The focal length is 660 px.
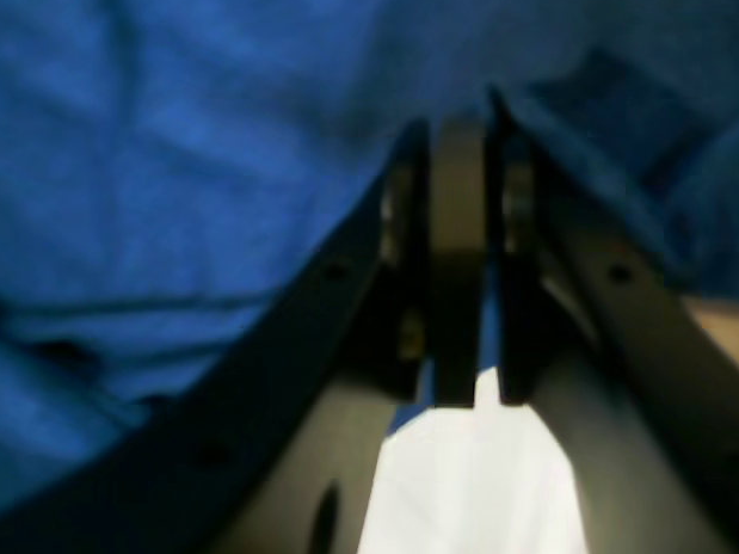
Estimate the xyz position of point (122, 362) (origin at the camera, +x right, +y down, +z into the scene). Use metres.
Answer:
(-0.082, 0.028, 0.242)

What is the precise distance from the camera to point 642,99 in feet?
0.361

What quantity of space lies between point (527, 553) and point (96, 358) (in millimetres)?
161

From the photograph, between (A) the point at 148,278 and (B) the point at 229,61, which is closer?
(B) the point at 229,61

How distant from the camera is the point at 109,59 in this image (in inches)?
6.72

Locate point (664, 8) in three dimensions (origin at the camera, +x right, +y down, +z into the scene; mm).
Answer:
(49, -45, 100)

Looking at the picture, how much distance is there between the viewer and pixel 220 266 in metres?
0.196

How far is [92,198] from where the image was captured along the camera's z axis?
8.04 inches

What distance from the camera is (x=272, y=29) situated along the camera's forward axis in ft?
0.479

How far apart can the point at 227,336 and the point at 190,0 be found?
0.320 feet

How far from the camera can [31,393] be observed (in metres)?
0.266

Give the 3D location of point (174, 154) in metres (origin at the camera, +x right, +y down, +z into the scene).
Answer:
(-0.049, -0.032, 0.178)

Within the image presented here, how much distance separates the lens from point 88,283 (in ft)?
0.746

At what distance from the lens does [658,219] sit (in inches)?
4.51

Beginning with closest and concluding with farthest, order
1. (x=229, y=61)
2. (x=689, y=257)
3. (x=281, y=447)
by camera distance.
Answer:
(x=281, y=447) → (x=689, y=257) → (x=229, y=61)

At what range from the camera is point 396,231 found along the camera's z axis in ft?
0.296

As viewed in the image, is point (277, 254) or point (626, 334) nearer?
point (626, 334)

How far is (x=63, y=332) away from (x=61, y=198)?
0.057 meters

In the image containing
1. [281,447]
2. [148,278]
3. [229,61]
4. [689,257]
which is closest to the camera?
[281,447]

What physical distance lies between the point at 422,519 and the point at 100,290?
0.128m

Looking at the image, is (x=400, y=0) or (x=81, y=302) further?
(x=81, y=302)

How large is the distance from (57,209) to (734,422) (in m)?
0.204

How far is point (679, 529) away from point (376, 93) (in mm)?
111
